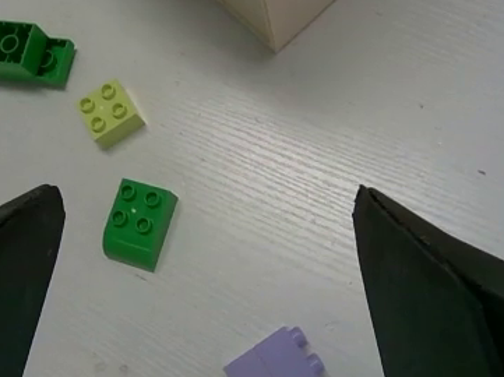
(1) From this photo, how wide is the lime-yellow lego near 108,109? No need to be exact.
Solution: 3 centimeters.
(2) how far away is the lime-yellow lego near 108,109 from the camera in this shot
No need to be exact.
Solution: 35 centimeters.
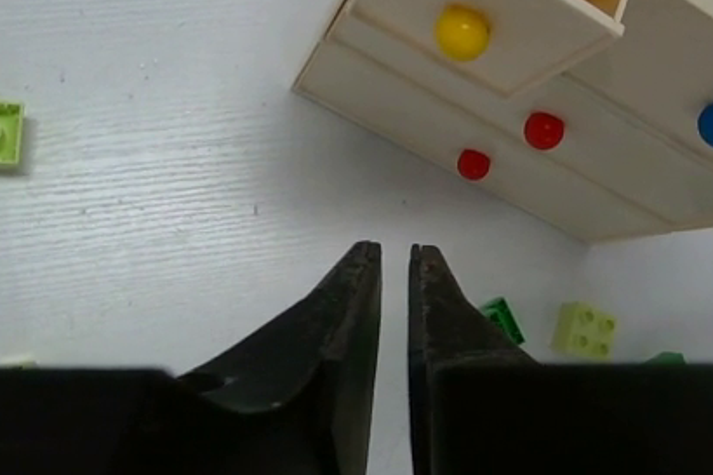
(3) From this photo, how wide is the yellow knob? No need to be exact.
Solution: 2 centimeters.
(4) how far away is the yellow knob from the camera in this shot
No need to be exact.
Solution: 23 centimeters.
